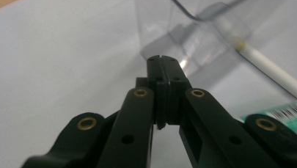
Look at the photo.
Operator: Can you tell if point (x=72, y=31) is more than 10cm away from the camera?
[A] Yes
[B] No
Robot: A
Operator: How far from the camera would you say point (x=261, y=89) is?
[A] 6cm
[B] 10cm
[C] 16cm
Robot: C
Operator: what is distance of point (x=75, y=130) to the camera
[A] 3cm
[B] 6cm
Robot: B
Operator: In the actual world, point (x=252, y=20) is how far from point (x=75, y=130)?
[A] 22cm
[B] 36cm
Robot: A
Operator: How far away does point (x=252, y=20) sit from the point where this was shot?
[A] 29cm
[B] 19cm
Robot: B
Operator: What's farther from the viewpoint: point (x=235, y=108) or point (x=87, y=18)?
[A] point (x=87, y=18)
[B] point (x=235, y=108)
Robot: A
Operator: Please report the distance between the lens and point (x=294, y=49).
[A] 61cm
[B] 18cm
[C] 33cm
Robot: B
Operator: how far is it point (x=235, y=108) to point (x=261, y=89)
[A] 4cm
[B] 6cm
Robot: A
